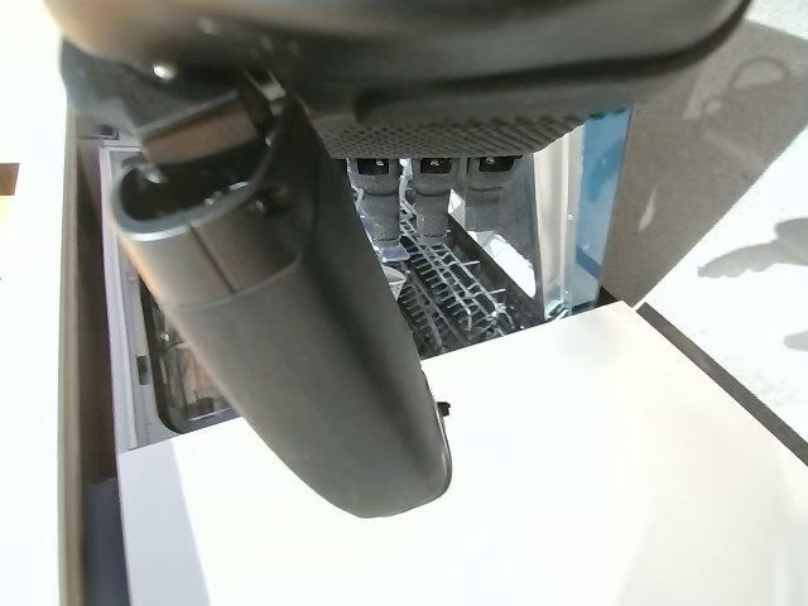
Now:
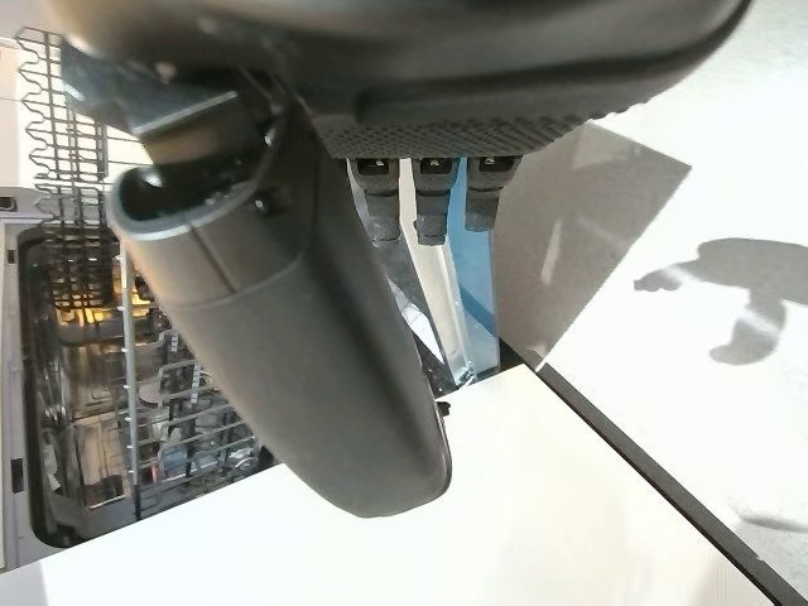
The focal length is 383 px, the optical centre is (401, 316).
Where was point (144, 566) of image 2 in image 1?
[258, 458]
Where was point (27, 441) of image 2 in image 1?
[148, 344]
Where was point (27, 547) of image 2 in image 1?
[156, 432]
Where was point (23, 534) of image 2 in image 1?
[151, 421]
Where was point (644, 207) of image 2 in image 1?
[793, 114]
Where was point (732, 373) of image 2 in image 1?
out of view
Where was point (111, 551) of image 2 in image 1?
[228, 442]
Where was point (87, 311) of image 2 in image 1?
hidden
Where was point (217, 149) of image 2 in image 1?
on the gripper
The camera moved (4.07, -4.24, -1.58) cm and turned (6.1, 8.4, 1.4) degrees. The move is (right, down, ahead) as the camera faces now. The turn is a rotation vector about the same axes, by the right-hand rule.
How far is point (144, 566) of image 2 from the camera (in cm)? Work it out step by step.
Match in image 1: (258, 458)
Lens distortion: small
With the camera's turn undone = (258, 458) rotated by (-6.1, -8.4, -1.4) degrees = (185, 524)
Parallax in y = 524 − 566 = -42 px
Pixels from centre = 524 − 316 = 208 px
Depth = (focal length × move down − pixels from centre × move ahead) / parallax = (383 × (-4.24) − 208 × (-1.58)) / (-42) = (-1623.92 − (-328.64)) / (-42) = -1295.28 / (-42) = 30.8 cm
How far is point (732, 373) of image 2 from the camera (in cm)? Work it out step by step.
Match in image 1: out of view, so can't triangulate
Depth by eye ≈ 54.7 cm
